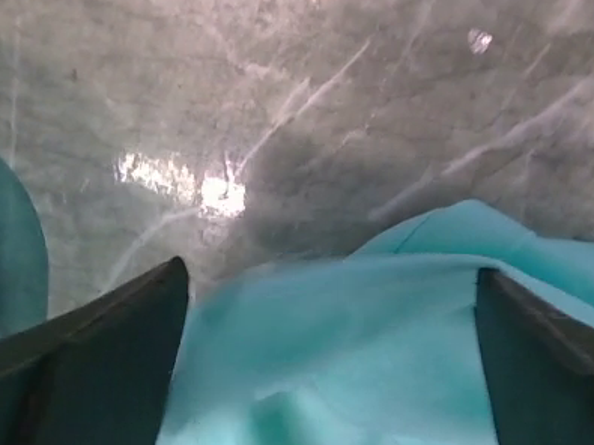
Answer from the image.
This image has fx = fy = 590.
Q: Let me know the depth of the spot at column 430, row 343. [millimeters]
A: 186 mm, roughly.
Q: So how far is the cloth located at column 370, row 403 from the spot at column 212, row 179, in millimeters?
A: Just about 91 mm.
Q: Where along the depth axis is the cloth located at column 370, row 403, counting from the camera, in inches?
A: Approximately 7.7 in.
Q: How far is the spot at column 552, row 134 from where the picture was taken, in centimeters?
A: It's roughly 18.0 cm from the lens.
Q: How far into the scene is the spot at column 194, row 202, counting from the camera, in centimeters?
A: Close to 20.3 cm.
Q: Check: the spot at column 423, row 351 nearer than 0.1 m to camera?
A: no
